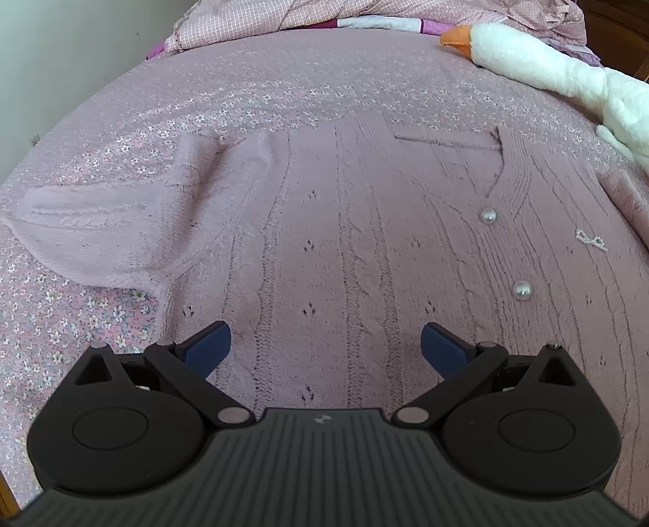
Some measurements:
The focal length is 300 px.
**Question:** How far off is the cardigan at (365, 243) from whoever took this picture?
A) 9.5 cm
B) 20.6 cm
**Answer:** B

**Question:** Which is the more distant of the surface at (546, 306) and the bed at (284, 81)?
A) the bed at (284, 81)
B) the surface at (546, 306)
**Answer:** A

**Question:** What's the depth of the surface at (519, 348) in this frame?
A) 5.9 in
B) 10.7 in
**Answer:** A

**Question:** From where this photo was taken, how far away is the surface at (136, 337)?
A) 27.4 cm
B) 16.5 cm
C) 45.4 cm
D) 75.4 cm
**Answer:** B

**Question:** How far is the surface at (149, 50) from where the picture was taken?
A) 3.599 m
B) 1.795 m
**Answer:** B

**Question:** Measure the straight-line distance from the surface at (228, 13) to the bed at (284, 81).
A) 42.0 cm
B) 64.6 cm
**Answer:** B

